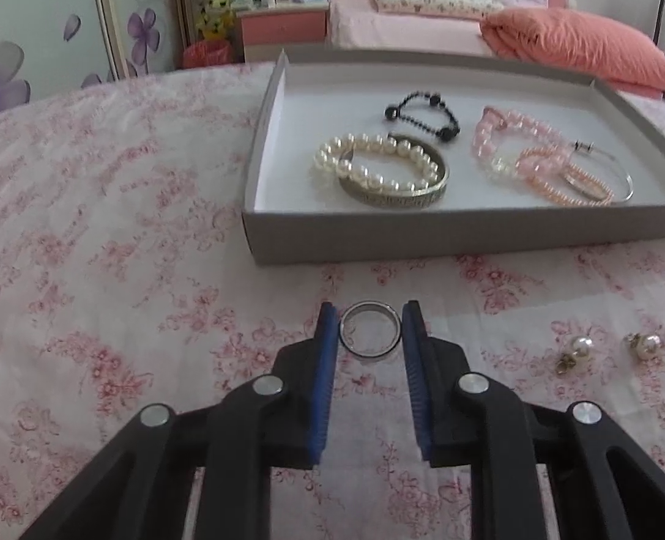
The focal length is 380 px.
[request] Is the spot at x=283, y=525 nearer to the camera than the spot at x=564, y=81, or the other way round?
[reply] The spot at x=283, y=525.
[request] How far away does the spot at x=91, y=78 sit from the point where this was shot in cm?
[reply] 104.0 cm.
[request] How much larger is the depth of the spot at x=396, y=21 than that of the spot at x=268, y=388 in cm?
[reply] 123.8 cm.
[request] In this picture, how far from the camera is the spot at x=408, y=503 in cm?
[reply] 11.4 cm.
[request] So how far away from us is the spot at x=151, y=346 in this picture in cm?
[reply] 15.4 cm.
